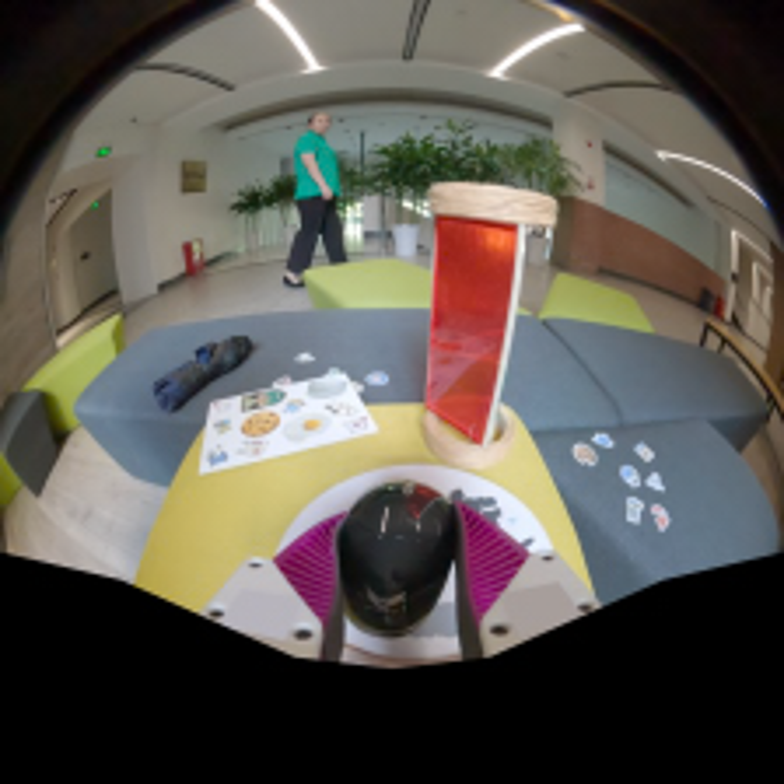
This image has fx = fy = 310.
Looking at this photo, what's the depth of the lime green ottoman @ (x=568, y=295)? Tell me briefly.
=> Around 103.7 cm.
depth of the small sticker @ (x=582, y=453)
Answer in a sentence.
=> The depth is 35.8 cm.
